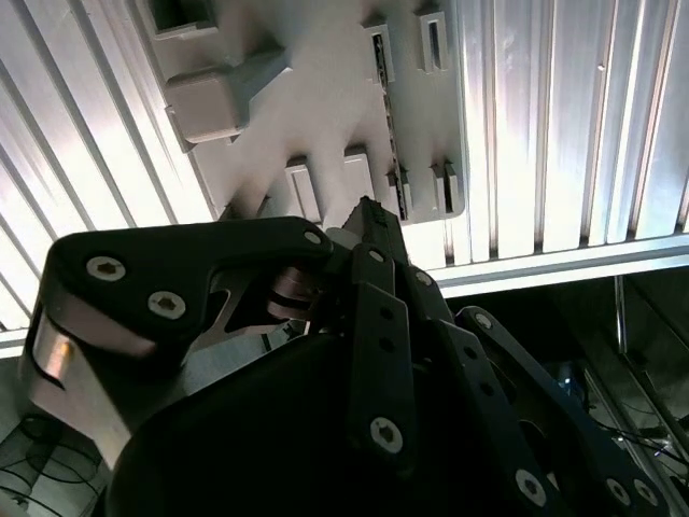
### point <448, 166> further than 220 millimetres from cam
yes

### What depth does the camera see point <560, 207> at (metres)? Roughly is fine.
Maybe 0.36 metres.

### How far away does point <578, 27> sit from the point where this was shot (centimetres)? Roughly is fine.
Close to 29 centimetres.

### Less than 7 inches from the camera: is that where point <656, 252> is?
no

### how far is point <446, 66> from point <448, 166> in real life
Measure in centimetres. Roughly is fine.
Around 8 centimetres, point to point.

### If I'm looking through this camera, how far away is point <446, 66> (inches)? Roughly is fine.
11 inches.

